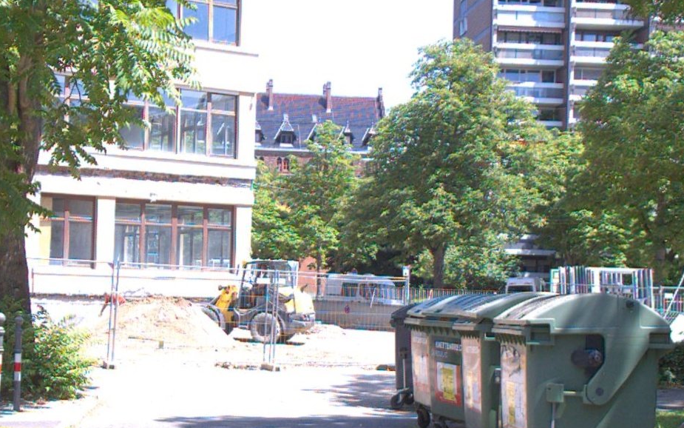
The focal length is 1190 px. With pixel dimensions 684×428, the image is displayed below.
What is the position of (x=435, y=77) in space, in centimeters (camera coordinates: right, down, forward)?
(432, -601, 5643)

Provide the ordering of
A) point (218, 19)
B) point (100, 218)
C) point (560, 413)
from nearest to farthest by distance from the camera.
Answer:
point (560, 413)
point (100, 218)
point (218, 19)

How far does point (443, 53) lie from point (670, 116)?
3817cm

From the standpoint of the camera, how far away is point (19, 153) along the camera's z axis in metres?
15.4

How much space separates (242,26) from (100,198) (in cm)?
887

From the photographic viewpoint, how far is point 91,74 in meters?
12.5

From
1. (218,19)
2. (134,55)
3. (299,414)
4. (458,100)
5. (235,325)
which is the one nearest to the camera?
(134,55)

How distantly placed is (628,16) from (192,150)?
35.1 metres

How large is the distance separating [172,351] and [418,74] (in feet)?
104

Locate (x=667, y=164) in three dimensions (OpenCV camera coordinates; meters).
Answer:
(5.08, -0.73, 19.42)

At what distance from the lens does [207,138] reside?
1814 inches

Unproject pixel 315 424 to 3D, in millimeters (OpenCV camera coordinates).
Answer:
(-299, 2260, 13427)

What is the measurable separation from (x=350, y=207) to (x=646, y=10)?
40.3 meters

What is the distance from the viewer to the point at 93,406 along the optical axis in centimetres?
1427

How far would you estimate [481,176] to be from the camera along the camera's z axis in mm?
58995

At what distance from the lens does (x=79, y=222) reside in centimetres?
4306

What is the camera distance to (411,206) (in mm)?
54954

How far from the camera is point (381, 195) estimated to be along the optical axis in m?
55.9

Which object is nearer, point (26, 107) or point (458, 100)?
point (26, 107)

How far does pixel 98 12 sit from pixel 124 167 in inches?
1217

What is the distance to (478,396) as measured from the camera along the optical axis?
10.4m

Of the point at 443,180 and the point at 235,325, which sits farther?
the point at 443,180

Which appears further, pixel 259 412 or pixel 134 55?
pixel 259 412
